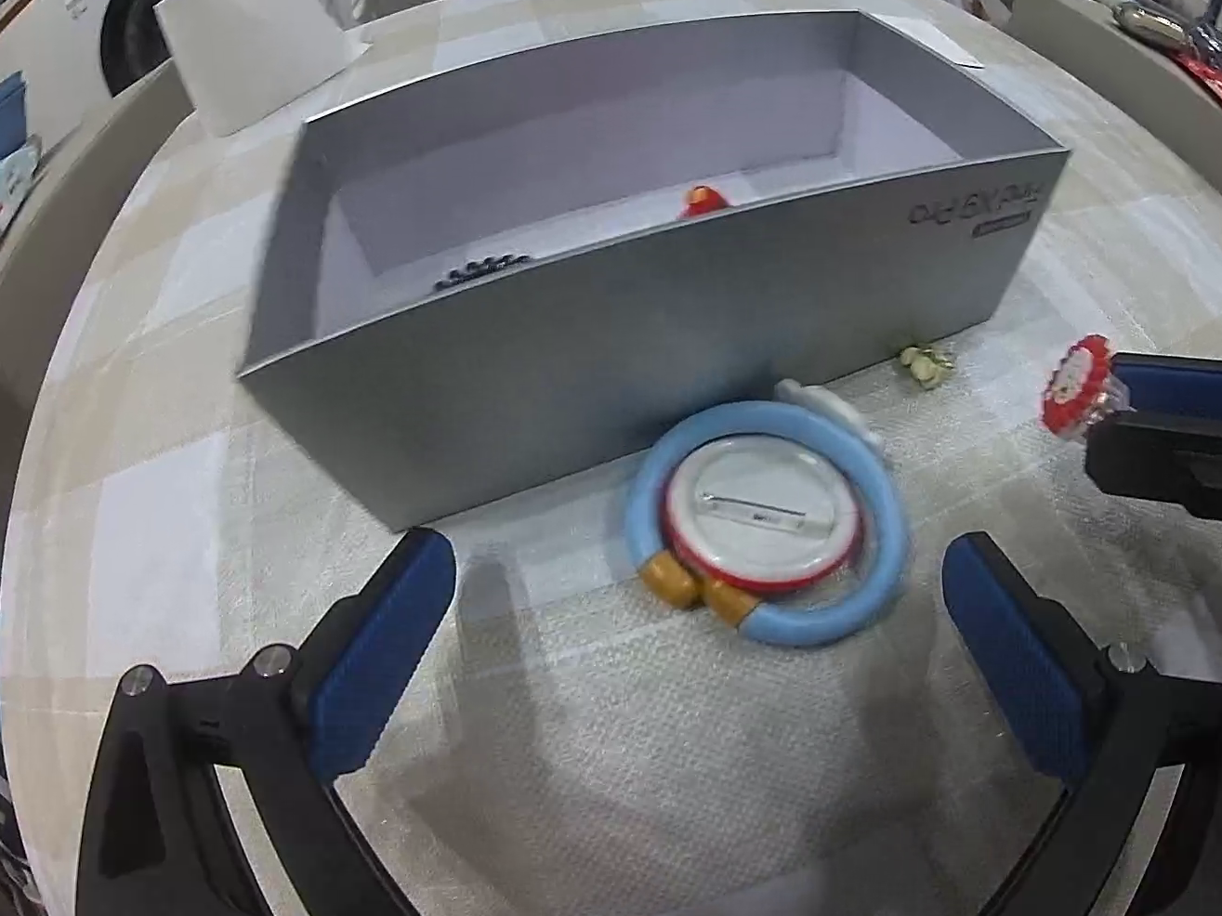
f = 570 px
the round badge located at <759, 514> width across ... 42 mm.
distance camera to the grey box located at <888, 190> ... 99 mm.
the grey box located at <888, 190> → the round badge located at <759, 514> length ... 70 mm.
